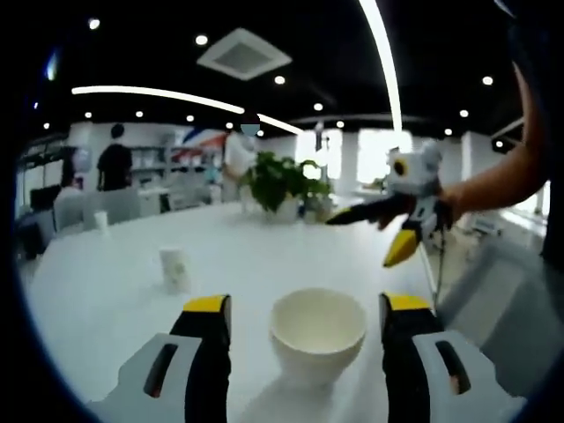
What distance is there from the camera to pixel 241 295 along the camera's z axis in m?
0.301

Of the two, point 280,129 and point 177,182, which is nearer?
point 177,182

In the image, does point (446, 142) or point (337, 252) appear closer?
point (337, 252)

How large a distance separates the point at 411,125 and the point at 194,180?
18.384 ft

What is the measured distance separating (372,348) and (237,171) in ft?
4.768

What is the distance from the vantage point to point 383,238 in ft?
2.142

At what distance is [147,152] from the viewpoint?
335.7cm

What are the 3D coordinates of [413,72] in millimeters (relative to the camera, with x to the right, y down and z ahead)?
(1861, -2371, 1990)

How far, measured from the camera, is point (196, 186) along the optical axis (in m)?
2.265

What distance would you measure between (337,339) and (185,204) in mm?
2704

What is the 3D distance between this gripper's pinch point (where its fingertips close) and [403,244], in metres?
0.115

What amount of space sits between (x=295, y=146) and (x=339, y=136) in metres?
1.451

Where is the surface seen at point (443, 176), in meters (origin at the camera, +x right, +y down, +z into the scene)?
(4.021, -1.112, 4.099)

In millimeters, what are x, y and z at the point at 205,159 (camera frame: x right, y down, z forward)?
(-2202, -1317, 3802)

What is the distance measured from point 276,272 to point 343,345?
0.310m

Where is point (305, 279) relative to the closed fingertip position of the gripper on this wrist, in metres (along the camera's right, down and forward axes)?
(0.011, 0.081, 0.248)

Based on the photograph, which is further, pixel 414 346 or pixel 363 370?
pixel 363 370

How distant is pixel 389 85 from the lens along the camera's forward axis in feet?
6.975

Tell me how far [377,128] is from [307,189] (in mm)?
5349

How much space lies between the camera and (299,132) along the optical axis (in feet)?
18.993

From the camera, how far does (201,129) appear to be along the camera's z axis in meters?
4.771

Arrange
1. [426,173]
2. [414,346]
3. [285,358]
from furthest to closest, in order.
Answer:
1. [426,173]
2. [285,358]
3. [414,346]

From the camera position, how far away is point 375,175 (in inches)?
202.22

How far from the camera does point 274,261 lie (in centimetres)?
45.1

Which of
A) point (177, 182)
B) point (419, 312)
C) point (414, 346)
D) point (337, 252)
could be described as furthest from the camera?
point (177, 182)

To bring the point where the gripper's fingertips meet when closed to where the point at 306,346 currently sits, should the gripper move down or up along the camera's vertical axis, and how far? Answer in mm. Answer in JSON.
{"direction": "down", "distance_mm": 31}

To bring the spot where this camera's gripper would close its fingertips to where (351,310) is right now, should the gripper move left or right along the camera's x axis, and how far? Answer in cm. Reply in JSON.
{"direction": "right", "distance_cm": 4.2}
